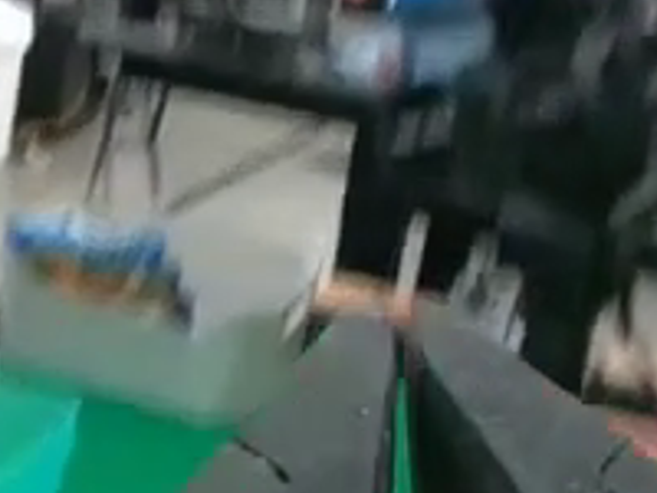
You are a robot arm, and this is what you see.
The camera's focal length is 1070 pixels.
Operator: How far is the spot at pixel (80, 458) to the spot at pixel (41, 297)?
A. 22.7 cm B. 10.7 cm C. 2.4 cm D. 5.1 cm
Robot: B
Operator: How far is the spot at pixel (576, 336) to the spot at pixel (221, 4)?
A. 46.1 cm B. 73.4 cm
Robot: B
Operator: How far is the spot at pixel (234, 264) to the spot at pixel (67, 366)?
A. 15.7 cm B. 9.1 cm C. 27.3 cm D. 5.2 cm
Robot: A
